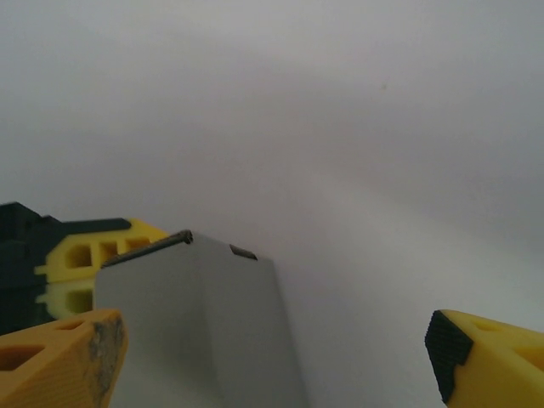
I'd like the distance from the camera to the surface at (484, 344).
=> 2.8 in.
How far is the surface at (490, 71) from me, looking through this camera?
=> 7.4 in.
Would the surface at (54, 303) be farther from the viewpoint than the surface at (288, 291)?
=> No.
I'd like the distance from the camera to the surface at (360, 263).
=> 7.7 in.
